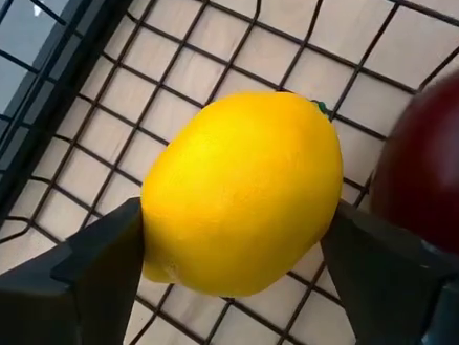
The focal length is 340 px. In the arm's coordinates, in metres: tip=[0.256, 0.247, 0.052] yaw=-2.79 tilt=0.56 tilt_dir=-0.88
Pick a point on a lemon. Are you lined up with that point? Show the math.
Lemon: pixel (239, 194)
Where the gripper would land: (235, 218)
Offset right in the picture: about 0.004 m
Offset up in the picture: about 0.005 m
Picture right, in the arm's axes = (cos(yaw), sin(yaw)) = (cos(-2.79), sin(-2.79)) = (-0.939, -0.344)
Picture up, in the arm's axes = (-sin(yaw), cos(yaw)) = (0.344, -0.939)
Move = offset right * picture right + offset up * picture up = 0.004 * (-0.939, -0.344) + 0.005 * (0.344, -0.939) = (-0.002, -0.006) m
New position = tip + move = (0.256, 0.247) + (-0.002, -0.006) = (0.254, 0.241) m
Distance to move = sqrt((-0.002)^2 + (-0.006)^2) = 0.006 m
Lined up (within 0.02 m)? 0.006 < 0.02, so yes
